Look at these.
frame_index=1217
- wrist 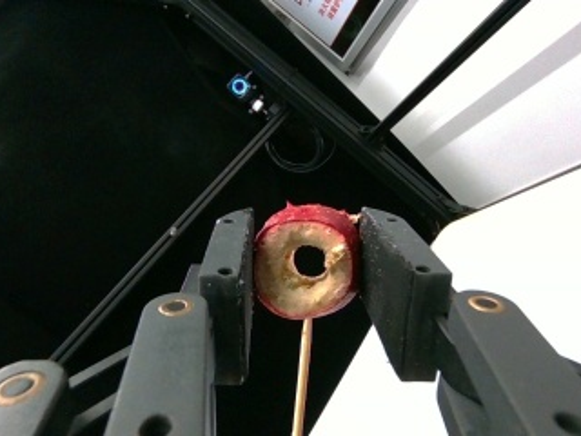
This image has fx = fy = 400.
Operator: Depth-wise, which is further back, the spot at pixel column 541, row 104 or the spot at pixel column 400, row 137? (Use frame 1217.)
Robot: Looks like the spot at pixel column 400, row 137.
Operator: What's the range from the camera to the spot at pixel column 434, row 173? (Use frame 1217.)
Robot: Maybe 6.0ft.
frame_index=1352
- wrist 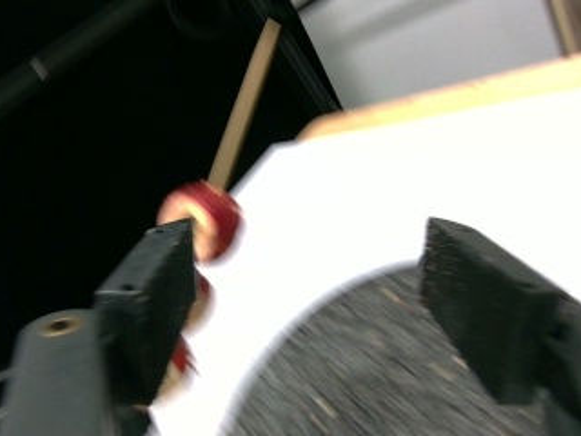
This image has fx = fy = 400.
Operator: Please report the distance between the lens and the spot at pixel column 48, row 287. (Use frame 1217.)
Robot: It's roughly 3.7ft from the lens.
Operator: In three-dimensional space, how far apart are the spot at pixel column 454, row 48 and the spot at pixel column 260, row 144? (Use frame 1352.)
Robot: About 2.6ft, straight-line.
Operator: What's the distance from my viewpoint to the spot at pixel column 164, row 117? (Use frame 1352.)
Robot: The depth is 4.4ft.
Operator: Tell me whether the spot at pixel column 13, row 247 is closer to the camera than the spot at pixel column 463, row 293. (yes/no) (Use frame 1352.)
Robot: no
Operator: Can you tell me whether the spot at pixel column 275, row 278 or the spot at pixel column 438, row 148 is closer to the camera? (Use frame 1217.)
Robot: It's the spot at pixel column 275, row 278.
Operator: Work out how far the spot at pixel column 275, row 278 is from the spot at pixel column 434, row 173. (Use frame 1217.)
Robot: Estimated: 6.1ft.
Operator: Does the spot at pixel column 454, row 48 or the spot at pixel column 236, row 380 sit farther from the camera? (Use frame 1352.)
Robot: The more distant is the spot at pixel column 454, row 48.
